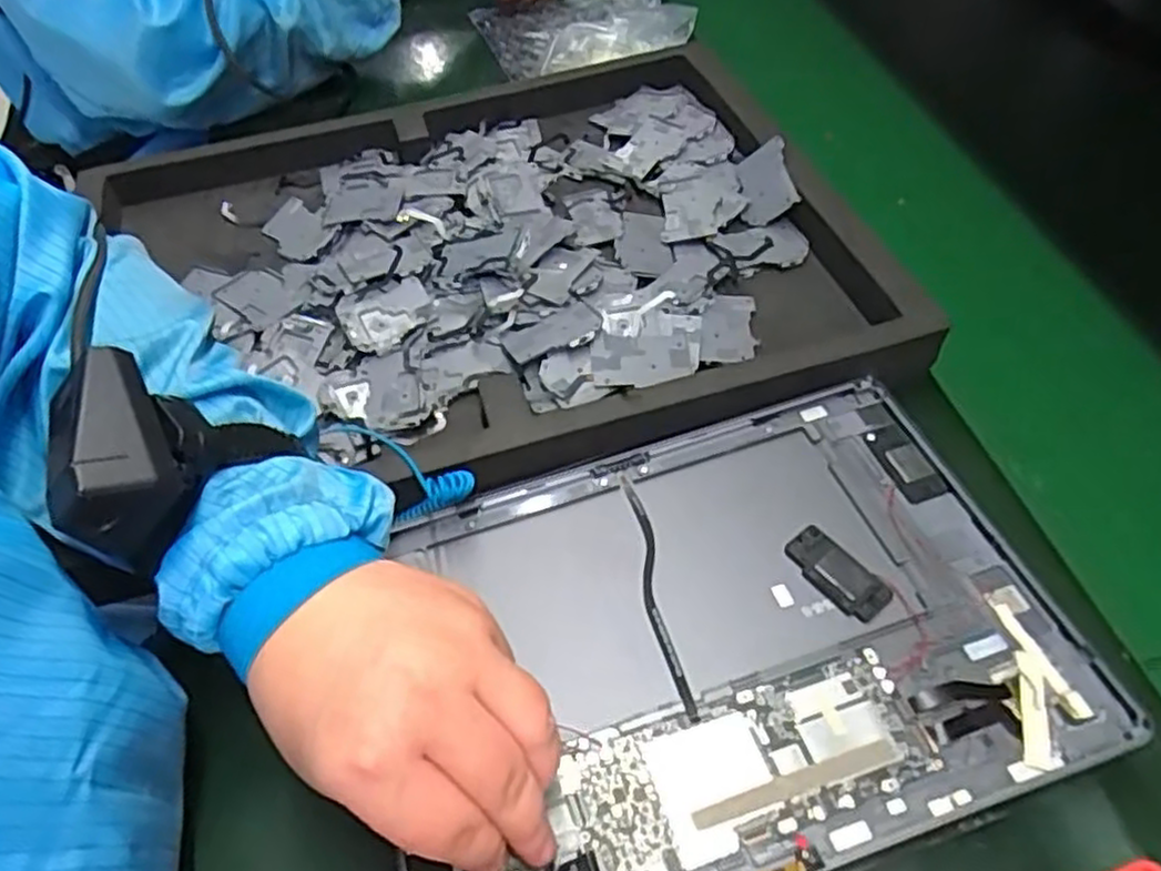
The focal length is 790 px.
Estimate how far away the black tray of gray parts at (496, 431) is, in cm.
44.8
